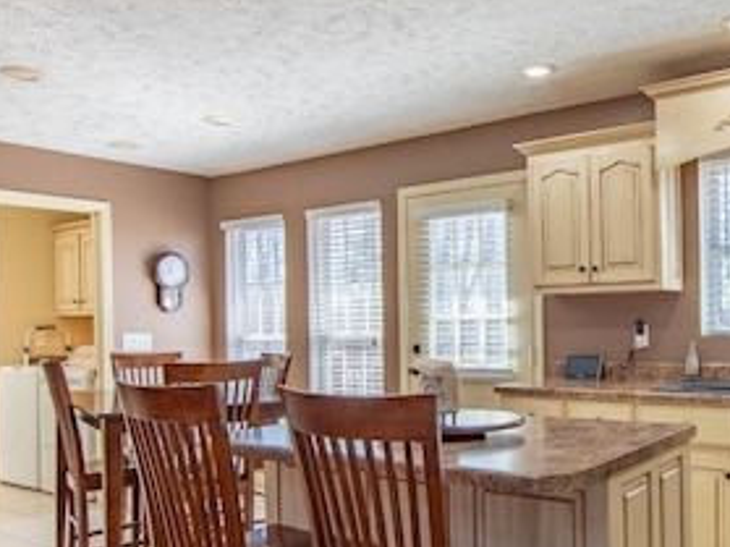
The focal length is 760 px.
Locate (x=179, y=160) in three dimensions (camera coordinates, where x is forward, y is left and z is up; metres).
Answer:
(6.05, 1.32, 0.82)

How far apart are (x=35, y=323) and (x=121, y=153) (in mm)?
2372

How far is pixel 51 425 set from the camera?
6.21m

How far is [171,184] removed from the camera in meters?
6.43

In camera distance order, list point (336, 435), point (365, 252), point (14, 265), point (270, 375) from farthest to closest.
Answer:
point (14, 265) > point (365, 252) > point (270, 375) > point (336, 435)

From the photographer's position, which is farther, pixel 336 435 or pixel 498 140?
pixel 498 140

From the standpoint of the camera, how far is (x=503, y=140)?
4.72 meters

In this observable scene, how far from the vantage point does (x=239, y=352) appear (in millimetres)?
6451

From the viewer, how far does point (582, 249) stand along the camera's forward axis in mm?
3909

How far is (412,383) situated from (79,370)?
2.63m

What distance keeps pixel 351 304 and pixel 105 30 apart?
2.70 meters

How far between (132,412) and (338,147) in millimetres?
3696

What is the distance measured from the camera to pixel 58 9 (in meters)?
3.22

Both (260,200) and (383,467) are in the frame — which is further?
(260,200)

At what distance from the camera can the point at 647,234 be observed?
367cm

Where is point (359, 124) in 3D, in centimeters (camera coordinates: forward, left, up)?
(490, 0, 92)

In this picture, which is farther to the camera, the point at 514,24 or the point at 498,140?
the point at 498,140

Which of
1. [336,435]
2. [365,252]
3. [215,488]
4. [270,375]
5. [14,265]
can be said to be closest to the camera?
[336,435]

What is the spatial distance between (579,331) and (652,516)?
238cm

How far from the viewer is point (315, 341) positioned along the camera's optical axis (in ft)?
19.2

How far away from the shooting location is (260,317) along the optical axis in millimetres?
6309

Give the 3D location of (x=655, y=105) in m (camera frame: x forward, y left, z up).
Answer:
(3.64, -1.45, 0.83)

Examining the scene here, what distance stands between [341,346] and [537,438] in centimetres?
360
